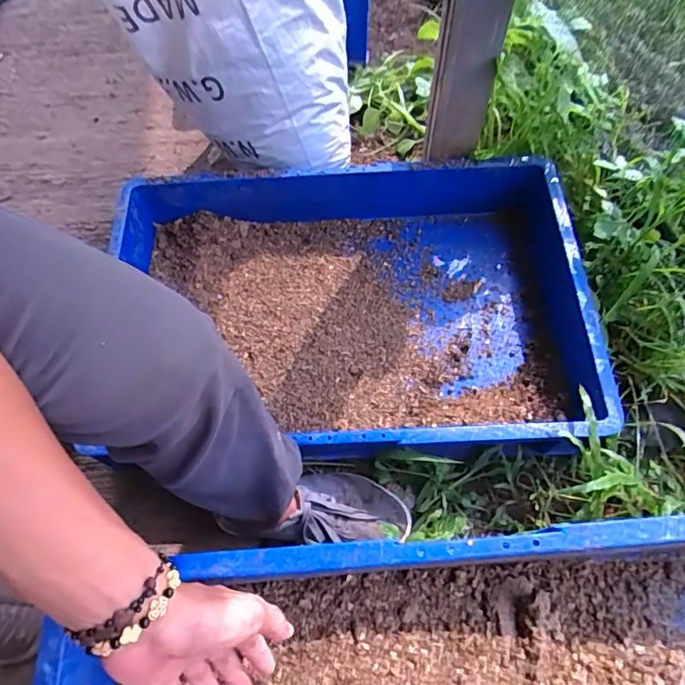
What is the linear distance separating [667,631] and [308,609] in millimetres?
332

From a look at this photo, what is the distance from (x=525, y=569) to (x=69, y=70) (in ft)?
4.367

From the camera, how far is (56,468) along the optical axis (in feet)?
0.874

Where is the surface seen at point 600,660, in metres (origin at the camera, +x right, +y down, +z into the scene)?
(0.227, 0.280, 0.450)

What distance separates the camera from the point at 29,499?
0.814 feet

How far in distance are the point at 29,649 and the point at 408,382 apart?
1.999 feet

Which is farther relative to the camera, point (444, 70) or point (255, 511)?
point (444, 70)

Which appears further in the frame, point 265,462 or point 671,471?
point 671,471

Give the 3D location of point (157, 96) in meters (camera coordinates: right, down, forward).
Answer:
(-0.403, -0.535, 1.115)

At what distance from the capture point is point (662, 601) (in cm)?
48.4

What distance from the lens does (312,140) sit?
857mm

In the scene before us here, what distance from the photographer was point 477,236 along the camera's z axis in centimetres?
89.0

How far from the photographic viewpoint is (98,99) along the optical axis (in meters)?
1.107

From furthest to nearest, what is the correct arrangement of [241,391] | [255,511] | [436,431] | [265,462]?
[436,431] > [255,511] > [265,462] > [241,391]

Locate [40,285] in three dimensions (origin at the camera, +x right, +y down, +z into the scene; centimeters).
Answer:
(-16.1, -3.0, 27.4)

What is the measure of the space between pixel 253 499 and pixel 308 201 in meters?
0.536

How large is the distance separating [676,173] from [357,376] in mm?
511

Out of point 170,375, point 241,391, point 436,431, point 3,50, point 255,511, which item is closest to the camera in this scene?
point 170,375

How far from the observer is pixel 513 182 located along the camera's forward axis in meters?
0.843

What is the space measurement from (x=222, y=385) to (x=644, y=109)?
2.843 feet

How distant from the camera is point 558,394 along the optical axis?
75.3 cm

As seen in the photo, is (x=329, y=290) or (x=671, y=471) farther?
(x=329, y=290)

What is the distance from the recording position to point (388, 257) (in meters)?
0.894
